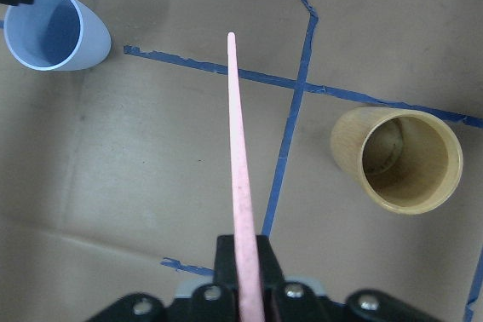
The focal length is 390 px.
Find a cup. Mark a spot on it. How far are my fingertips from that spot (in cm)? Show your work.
Where the fingertips would meet: at (242, 263), depth ~ 16.0 cm
Cup: at (401, 153), depth ~ 41.9 cm
Forward = object depth - fingertip depth = 41.9 - 16.0 = 25.9 cm
Right of the fingertips ~ 18.6 cm
Down from the fingertips ~ -1.9 cm
Straight-line distance = sqrt(forward**2 + right**2 + down**2) = sqrt(25.9**2 + 18.6**2 + (-1.9)**2) = 31.9 cm
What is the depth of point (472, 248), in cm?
43.2
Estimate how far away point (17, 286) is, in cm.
49.9
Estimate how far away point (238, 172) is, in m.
0.172
